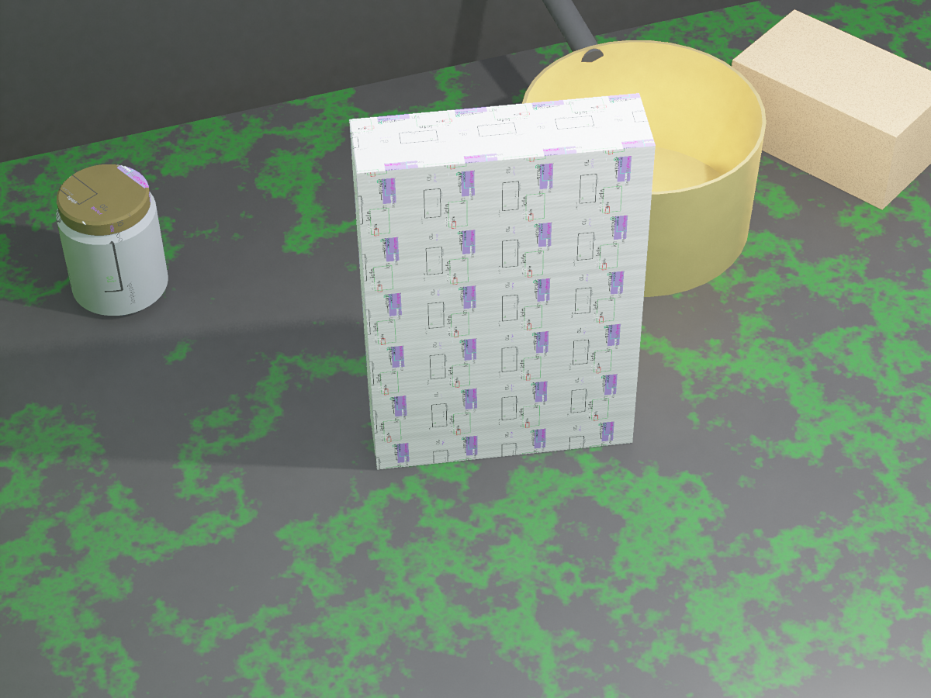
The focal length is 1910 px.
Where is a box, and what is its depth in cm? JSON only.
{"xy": [503, 276], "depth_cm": 132.0}
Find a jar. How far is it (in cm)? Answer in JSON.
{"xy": [111, 240], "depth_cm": 150.4}
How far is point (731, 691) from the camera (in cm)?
130.6
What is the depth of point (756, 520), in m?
1.410
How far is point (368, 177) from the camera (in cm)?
124.0
